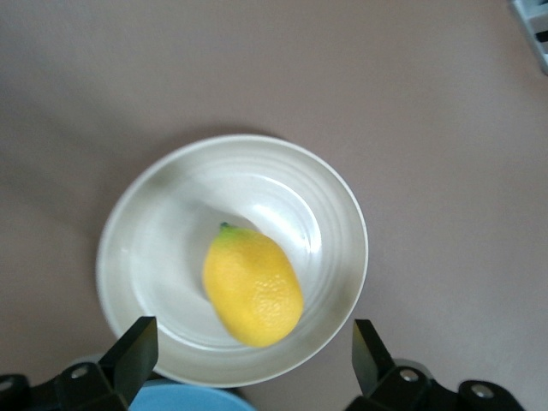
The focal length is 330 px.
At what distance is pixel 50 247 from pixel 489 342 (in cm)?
43.1

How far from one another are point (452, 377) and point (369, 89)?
12.58 inches

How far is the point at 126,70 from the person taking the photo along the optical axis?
0.213 metres

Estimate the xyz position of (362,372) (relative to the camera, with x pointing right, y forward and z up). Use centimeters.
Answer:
(3.5, 13.3, -6.6)

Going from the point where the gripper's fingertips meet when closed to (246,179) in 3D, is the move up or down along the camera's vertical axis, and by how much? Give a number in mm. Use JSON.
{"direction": "up", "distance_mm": 84}

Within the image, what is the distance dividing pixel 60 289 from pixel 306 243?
18.4cm

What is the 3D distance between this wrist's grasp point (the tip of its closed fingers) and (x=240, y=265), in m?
0.053

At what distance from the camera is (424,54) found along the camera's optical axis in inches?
10.38

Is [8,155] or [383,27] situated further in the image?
[383,27]

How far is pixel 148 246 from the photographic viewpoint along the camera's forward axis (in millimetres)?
232

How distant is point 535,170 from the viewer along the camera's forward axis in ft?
1.055

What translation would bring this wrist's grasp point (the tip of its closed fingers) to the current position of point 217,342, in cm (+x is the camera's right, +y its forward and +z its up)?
(-3.7, 10.0, -4.5)

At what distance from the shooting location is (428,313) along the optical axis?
0.329m

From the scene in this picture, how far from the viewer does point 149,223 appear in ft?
0.743

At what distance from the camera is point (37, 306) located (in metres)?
0.235

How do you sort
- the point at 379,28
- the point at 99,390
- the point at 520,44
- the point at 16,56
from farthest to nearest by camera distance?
the point at 520,44 → the point at 379,28 → the point at 16,56 → the point at 99,390

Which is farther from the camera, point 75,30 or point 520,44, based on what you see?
point 520,44

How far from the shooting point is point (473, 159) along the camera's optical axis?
299mm

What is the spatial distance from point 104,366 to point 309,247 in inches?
6.95

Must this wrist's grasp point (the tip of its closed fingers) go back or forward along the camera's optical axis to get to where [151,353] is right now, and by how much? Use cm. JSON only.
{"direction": "back", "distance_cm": 2.0}

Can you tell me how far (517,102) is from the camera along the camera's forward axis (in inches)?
11.70

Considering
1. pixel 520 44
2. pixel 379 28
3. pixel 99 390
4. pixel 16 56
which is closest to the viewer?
pixel 99 390

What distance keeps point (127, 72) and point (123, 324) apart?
17.1cm

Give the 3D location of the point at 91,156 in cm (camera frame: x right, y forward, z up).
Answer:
(-12.4, 22.0, 3.5)

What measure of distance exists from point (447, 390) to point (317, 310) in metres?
0.176

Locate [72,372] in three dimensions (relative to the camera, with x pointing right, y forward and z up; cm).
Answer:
(-6.4, 10.3, -5.1)
